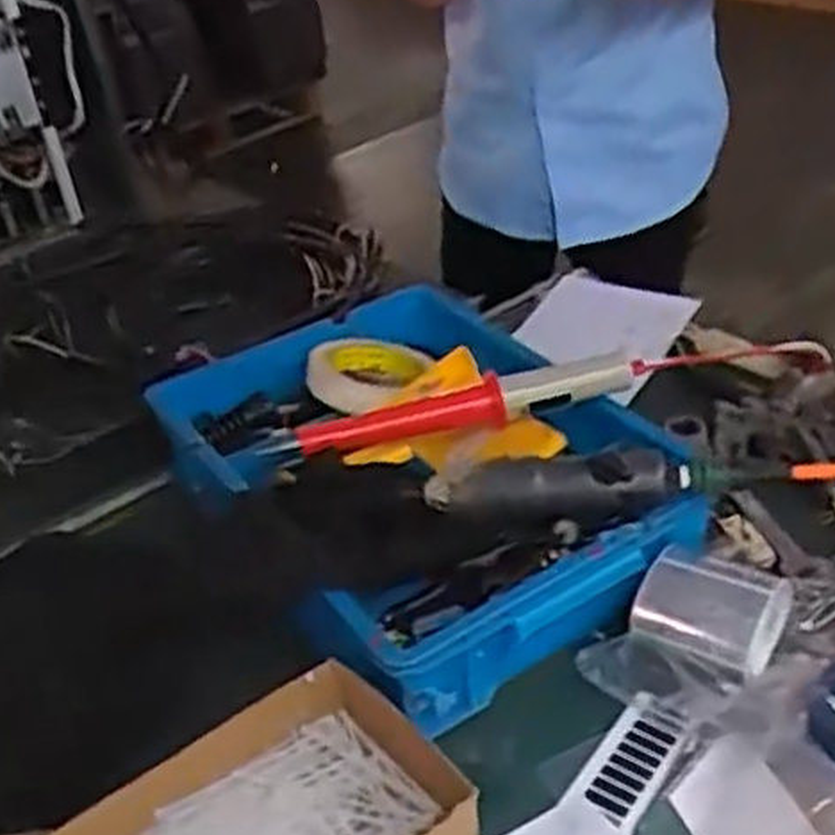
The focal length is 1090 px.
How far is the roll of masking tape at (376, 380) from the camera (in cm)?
88.4
